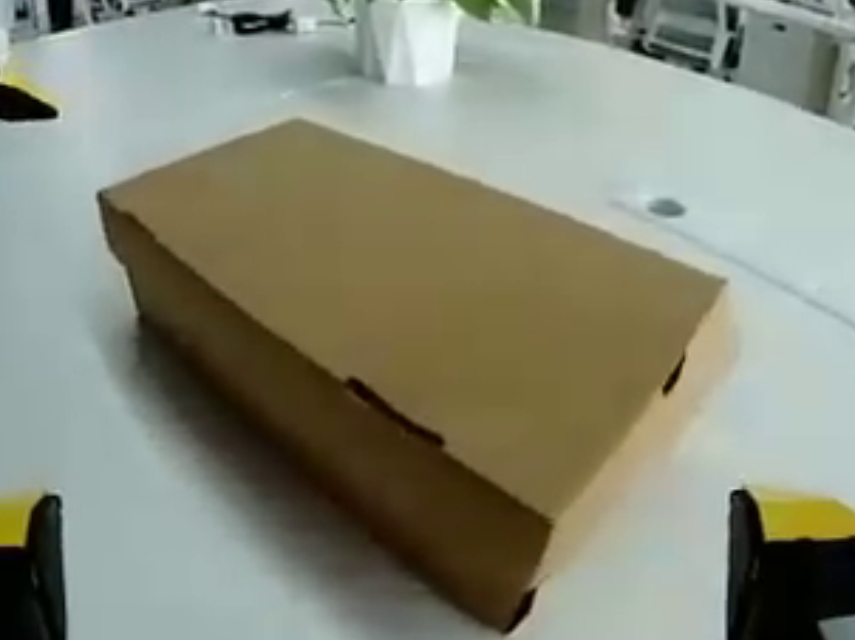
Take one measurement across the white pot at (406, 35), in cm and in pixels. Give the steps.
True size: about 13.5 cm
Edge pixels: (358, 41), (454, 41)
Apparent size = 454 - 358 = 96 px
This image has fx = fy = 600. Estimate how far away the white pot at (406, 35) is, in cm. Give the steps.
Depth = focal length * true size / apparent size = 600 * 13.5 / 96 = 84.4 cm
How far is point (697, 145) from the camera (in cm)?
63.8
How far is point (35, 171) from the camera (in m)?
0.583
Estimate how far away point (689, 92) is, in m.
0.846
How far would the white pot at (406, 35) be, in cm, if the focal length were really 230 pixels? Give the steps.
Depth = focal length * true size / apparent size = 230 * 13.5 / 96 = 32.3 cm
